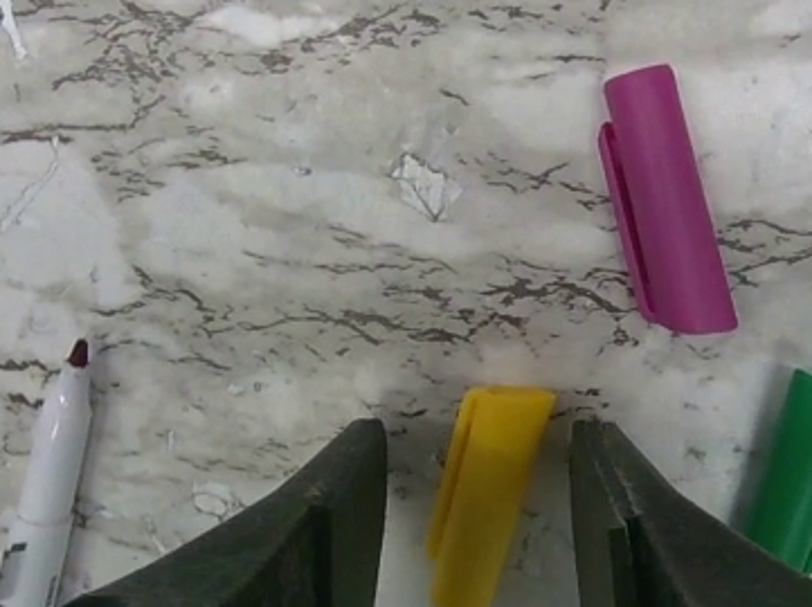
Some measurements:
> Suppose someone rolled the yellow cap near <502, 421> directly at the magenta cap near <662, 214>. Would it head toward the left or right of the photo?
right
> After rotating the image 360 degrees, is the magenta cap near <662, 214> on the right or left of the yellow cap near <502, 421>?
right
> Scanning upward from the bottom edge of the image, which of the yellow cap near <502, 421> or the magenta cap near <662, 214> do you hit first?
the yellow cap
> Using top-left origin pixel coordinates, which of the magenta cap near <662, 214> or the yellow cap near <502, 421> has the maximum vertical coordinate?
the yellow cap
